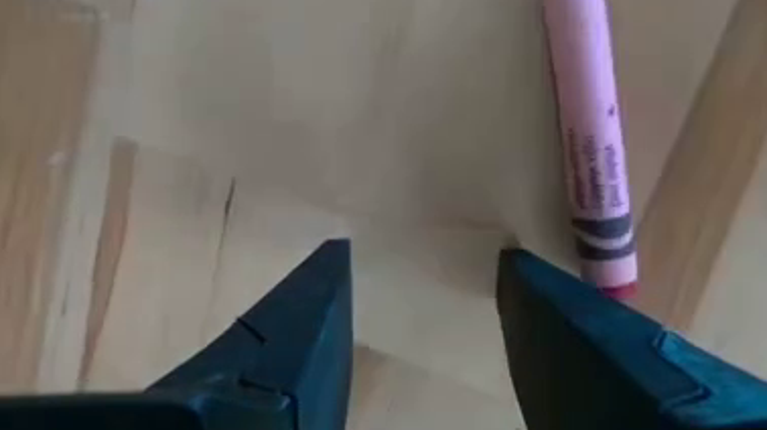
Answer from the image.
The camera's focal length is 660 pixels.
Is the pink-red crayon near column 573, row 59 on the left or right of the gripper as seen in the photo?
Measured against the claw, the pink-red crayon near column 573, row 59 lies right.
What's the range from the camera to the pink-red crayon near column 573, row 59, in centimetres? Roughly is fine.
Relative to the camera, the pink-red crayon near column 573, row 59 sits at a depth of 9 cm.
